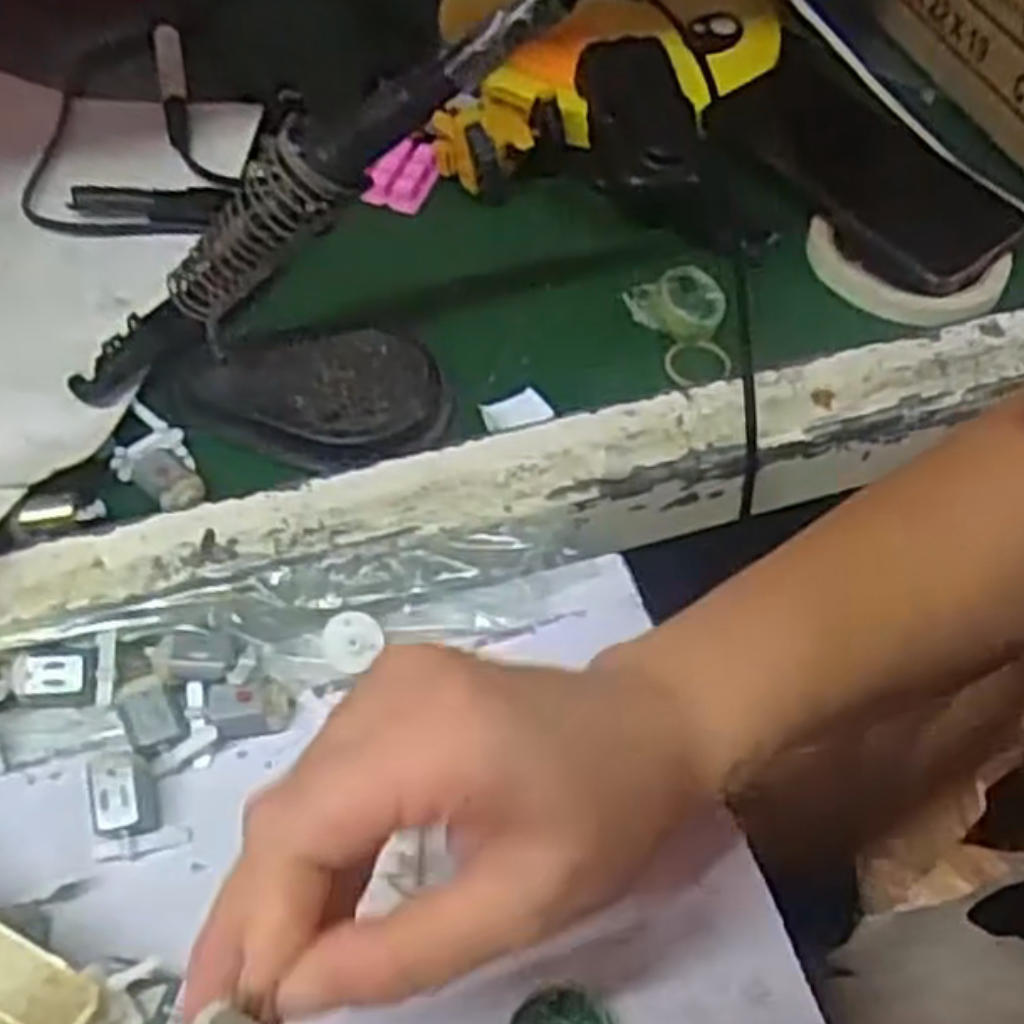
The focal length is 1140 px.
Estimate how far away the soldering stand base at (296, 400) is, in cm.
48.8
